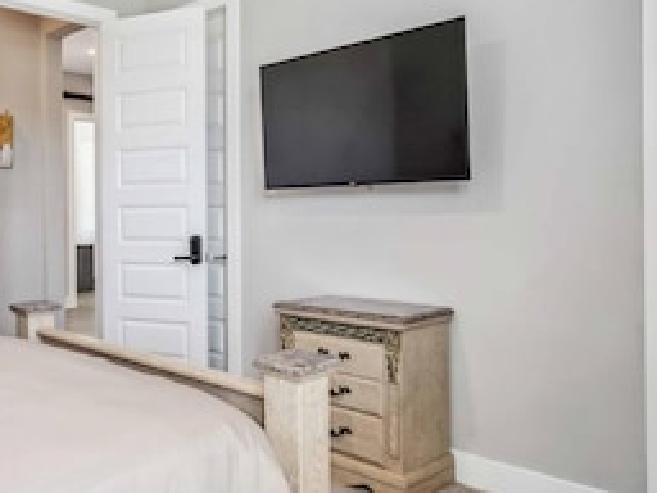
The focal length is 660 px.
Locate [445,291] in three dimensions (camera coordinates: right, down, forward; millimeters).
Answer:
(465, 187, 2983)

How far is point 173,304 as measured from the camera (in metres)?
3.73

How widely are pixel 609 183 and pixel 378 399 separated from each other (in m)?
1.17

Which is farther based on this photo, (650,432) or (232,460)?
(650,432)

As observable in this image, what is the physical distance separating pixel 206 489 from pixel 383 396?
4.64 ft

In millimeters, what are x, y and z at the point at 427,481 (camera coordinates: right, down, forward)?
(361, 936, 2803)

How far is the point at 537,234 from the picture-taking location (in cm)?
274

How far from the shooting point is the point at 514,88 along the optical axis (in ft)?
9.07

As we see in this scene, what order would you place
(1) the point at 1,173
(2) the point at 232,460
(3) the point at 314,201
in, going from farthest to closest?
(1) the point at 1,173 > (3) the point at 314,201 > (2) the point at 232,460

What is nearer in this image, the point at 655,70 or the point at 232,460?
the point at 232,460

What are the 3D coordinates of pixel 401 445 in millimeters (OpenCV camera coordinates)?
(252, 768, 2694)

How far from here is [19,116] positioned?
191 inches

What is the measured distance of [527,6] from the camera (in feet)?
8.93

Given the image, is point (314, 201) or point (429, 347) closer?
point (429, 347)

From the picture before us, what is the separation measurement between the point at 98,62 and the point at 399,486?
9.71 feet

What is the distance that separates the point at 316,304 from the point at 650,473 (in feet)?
4.42

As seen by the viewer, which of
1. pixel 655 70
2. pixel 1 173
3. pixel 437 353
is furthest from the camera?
pixel 1 173

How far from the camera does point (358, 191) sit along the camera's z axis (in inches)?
128

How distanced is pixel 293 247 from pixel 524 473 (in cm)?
147

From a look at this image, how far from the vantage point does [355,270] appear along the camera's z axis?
3.27 m

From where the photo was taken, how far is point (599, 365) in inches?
103

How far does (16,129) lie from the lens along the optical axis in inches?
189

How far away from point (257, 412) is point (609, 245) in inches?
60.1
